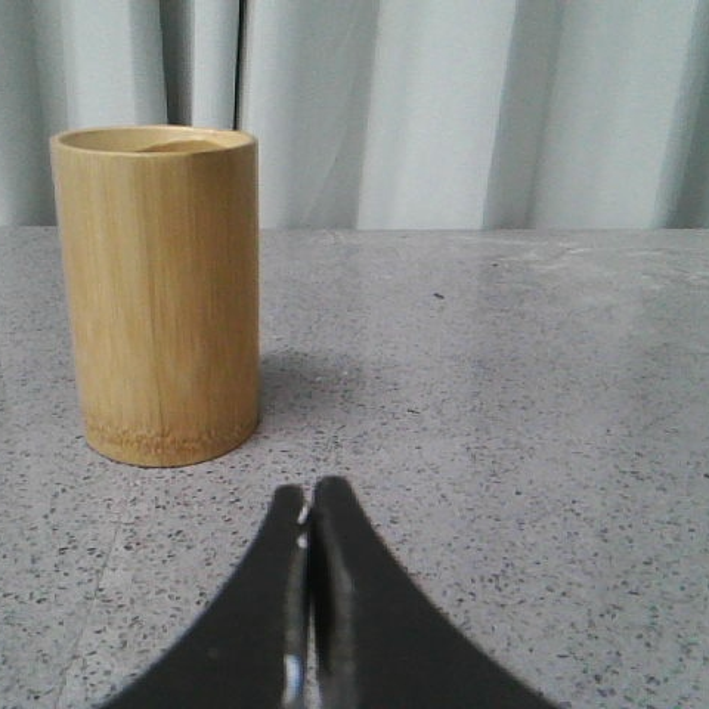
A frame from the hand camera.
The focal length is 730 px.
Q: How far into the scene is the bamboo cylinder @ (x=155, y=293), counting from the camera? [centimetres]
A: 27.0 cm
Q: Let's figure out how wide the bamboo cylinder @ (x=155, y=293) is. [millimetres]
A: 75 mm
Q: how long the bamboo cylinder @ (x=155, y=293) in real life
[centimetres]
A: 14.9 cm
